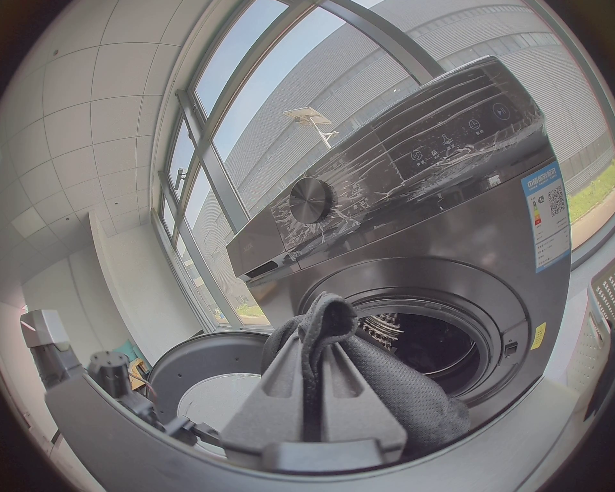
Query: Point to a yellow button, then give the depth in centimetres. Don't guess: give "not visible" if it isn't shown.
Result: not visible
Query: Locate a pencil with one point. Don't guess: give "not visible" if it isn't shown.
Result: not visible
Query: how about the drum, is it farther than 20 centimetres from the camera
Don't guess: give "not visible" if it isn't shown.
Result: Yes
